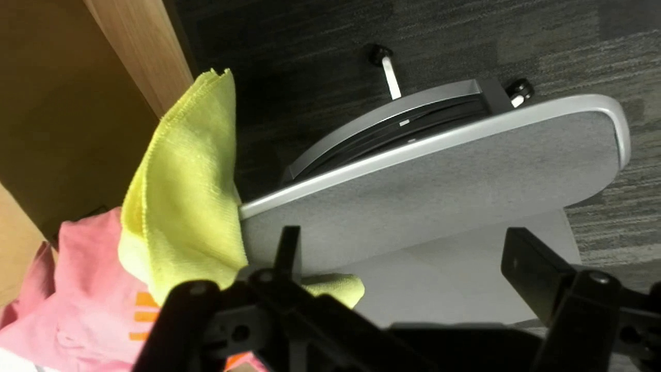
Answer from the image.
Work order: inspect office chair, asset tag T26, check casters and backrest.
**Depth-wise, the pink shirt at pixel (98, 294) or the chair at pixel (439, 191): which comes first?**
the chair

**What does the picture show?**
A grey chair on a dark carpet with a yellow cloth draped over it, next to pink fabric, with black gripper jaws in the foreground.

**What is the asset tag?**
The asset tag is T26.

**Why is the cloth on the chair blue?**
The cloth on the chair is yellow, not blue.

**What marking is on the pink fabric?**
Orange stripes

